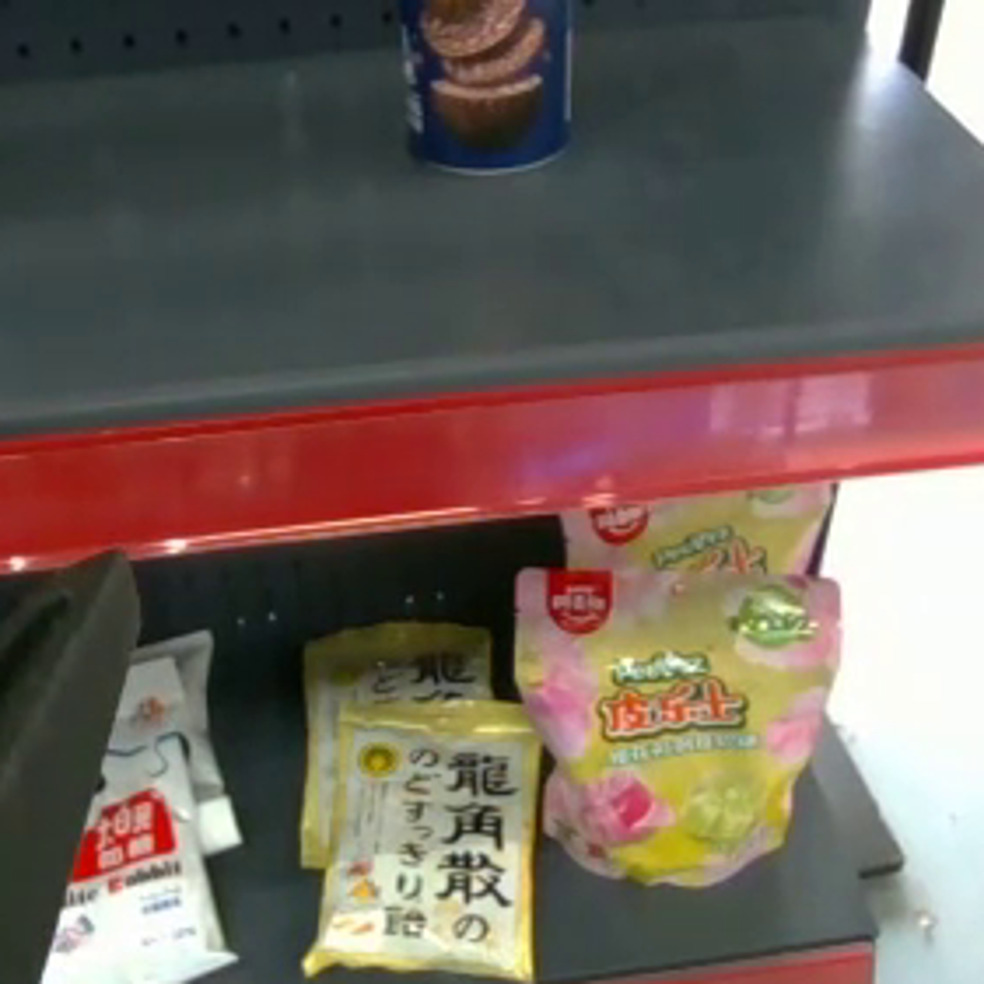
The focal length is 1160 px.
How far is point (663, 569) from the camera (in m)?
0.62
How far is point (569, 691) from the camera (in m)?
0.63
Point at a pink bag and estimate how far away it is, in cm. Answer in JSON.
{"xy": [681, 716], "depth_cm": 63.4}
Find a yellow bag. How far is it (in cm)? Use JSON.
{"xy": [432, 824], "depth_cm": 71.1}
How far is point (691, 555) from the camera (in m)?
0.63
